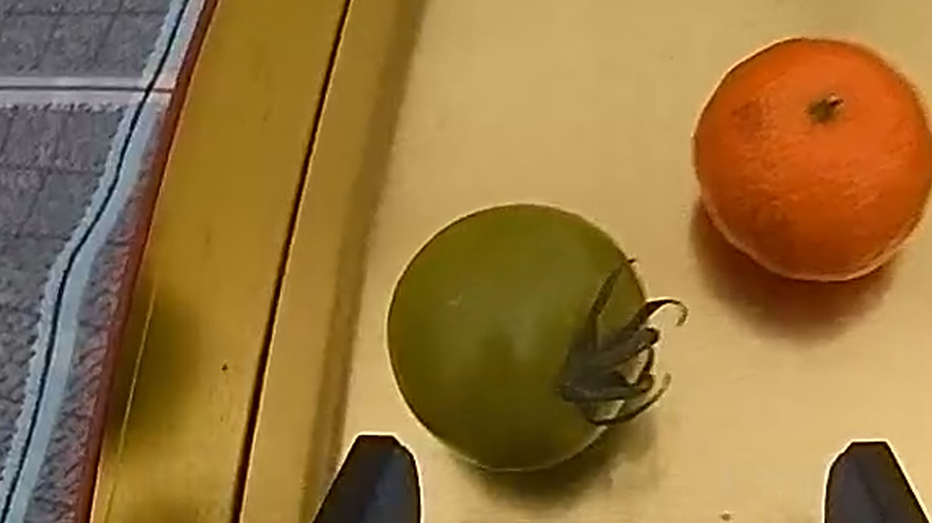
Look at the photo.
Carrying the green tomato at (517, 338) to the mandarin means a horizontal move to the right in the frame.
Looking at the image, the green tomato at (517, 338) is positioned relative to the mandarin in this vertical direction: down.
